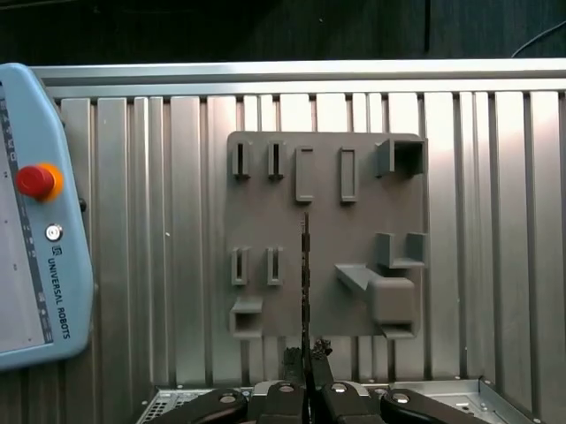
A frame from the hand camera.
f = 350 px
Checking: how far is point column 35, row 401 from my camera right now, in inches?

14.5 in.

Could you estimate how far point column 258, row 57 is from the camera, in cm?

119.9 cm.

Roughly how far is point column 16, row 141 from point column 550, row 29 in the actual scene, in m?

1.629 m.

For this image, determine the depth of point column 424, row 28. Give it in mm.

1218 mm.

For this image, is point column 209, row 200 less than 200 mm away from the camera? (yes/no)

No.

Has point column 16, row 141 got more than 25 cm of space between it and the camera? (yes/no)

Yes.

